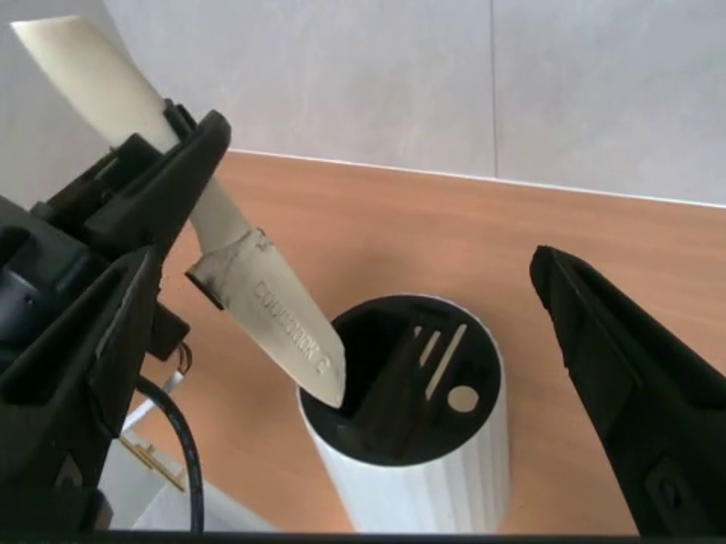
Input: Tell me how far into the scene the point at [424, 473] sits, measured from the camera.
A. 21.4cm B. 30.0cm
Output: B
Input: Tell me how far into the scene the point at [687, 259] sits, measured from the camera.
A. 30.4cm B. 61.2cm C. 43.1cm
Output: B
Input: Tell me how far into the scene the point at [409, 124] sits, measured from the camera.
A. 80.8cm B. 128.1cm
Output: A
Input: Tell me how far into the scene the point at [557, 399] sits, measured from the camera.
A. 36.4cm B. 25.7cm C. 73.1cm D. 51.6cm
Output: D
